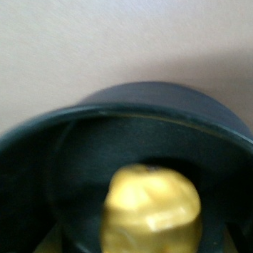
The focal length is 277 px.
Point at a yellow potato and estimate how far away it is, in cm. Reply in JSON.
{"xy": [150, 227], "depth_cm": 14.7}
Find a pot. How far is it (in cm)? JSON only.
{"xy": [168, 109], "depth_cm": 10.0}
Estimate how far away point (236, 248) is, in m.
0.12
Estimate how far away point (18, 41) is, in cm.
17.3
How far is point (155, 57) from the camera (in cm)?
17.0
